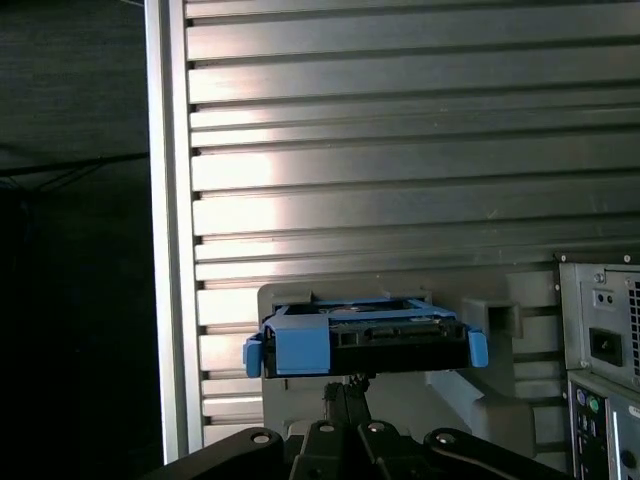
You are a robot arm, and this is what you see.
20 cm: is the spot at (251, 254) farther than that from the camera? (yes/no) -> yes
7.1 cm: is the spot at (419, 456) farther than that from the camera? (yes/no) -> yes
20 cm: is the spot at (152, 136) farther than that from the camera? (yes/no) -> yes
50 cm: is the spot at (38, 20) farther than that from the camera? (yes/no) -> yes
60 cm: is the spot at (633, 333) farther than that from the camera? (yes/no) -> no
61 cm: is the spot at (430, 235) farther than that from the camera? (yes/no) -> no
